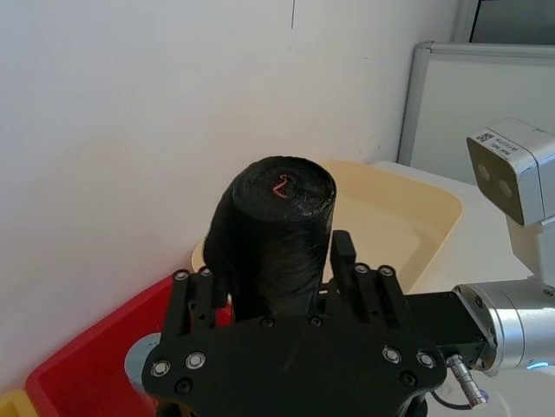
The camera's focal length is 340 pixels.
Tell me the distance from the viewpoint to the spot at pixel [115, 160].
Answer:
327 mm or so.
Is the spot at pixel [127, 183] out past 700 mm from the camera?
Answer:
no
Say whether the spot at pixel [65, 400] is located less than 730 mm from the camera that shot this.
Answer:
yes
